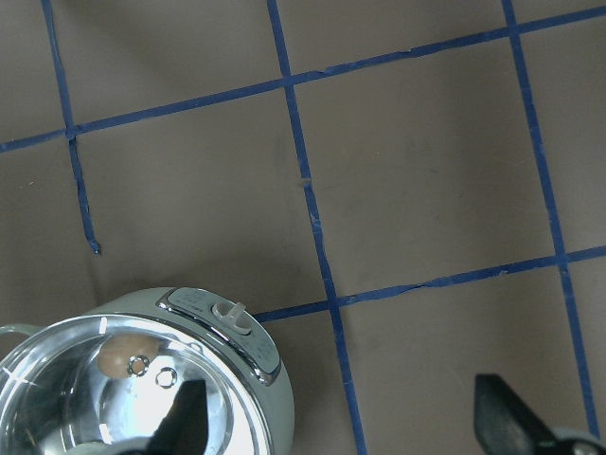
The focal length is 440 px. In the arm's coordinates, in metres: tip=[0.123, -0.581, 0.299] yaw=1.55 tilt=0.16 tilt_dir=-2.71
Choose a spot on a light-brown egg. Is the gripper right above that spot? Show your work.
Light-brown egg: pixel (125, 353)
Where the gripper would land: (338, 298)
Offset right in the picture ≈ -0.192 m
Offset up in the picture ≈ -0.040 m
Picture right, in the arm's axes = (cos(yaw), sin(yaw)) = (cos(1.55), sin(1.55)) = (0.021, 1.000)
Picture up, in the arm's axes = (-sin(yaw), cos(yaw)) = (-1.000, 0.021)
Move = offset right × picture right + offset up × picture up = -0.192 × (0.021, 1.000) + (-0.040) × (-1.000, 0.021) = (0.036, -0.193) m
Target = tip + move = (0.123, -0.581) + (0.036, -0.193) = (0.159, -0.774) m
Distance to move = √(0.036² + (-0.193)²) = 0.196 m
Lined up (within 0.02 m)? 0.196 ≥ 0.02, so no
